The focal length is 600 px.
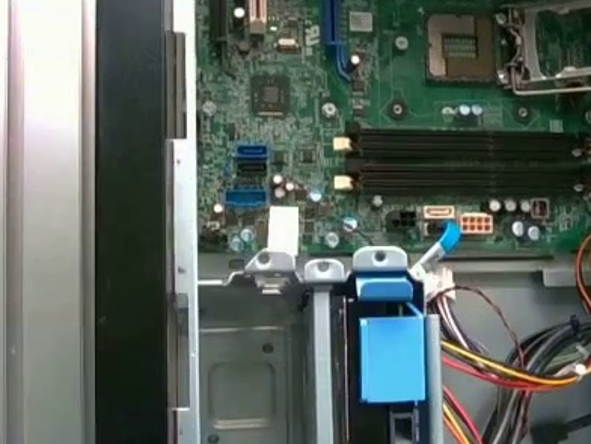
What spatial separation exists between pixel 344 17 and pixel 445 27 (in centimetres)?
5.9

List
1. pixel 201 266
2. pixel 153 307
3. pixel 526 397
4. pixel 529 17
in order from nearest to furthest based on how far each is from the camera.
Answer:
pixel 153 307, pixel 526 397, pixel 201 266, pixel 529 17

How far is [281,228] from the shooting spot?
26.8 centimetres

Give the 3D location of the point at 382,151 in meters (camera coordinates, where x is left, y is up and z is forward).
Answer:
(-0.048, 0.038, 0.330)

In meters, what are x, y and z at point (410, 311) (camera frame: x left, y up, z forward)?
(-0.037, -0.029, 0.188)

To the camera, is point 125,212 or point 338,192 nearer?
point 125,212

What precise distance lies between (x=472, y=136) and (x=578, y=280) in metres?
0.100

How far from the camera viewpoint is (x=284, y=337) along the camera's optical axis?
33.3 centimetres

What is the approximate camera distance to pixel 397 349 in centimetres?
18.2

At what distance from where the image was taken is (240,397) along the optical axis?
1.075 ft

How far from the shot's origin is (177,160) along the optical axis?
17.5 cm

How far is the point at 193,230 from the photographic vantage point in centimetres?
17.4

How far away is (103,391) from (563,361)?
233mm

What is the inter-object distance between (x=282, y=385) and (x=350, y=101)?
0.163 metres

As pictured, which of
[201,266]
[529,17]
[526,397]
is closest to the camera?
[526,397]

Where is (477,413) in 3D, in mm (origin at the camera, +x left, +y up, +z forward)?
(-102, -107, 322)

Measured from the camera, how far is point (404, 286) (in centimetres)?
17.8

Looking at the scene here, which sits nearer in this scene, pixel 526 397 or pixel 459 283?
pixel 526 397

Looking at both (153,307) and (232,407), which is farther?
(232,407)

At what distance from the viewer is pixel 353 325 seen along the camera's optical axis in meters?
0.186

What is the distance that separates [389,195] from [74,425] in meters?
0.213

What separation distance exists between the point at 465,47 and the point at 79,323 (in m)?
0.268

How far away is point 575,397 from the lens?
0.336 meters
